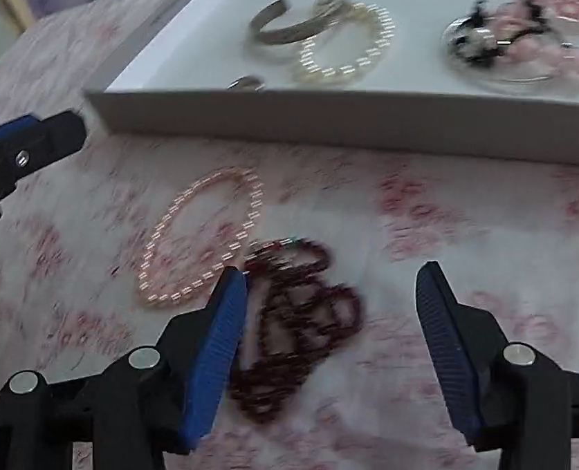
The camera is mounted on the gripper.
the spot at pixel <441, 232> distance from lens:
149 mm
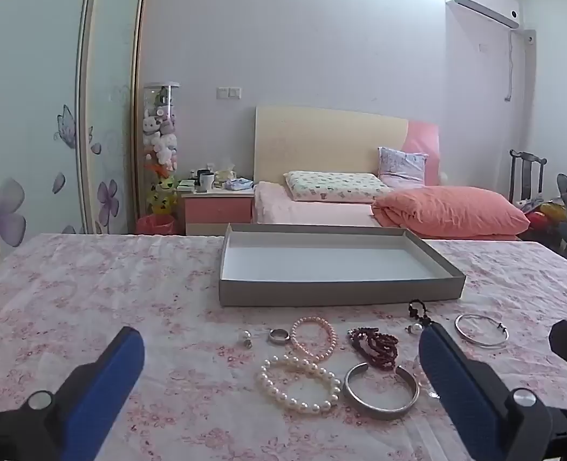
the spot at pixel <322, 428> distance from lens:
219 mm
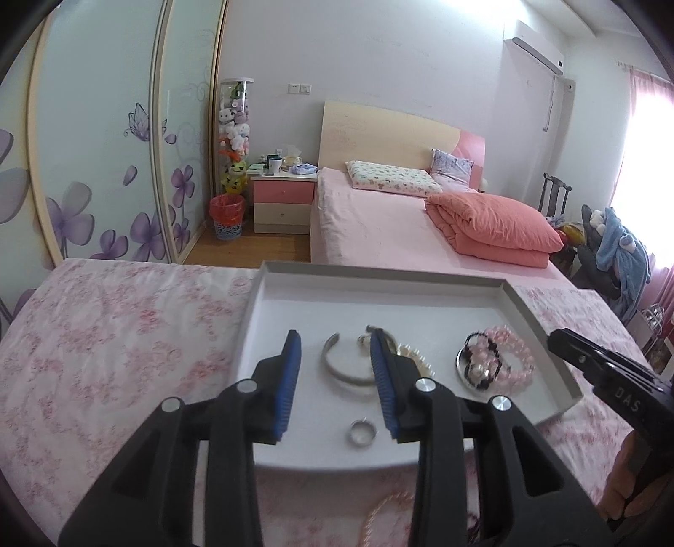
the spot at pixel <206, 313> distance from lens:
245 mm
